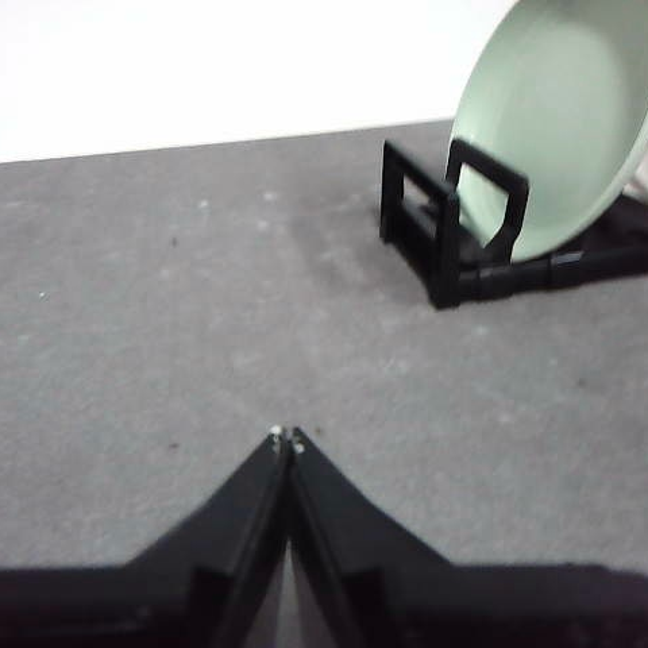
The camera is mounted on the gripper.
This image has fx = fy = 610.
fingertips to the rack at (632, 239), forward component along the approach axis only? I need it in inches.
12.9 in
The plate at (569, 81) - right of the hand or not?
yep
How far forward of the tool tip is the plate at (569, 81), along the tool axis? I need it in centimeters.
34.9 cm
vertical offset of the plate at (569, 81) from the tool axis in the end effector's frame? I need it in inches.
up: 3.2 in
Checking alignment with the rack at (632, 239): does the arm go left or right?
right
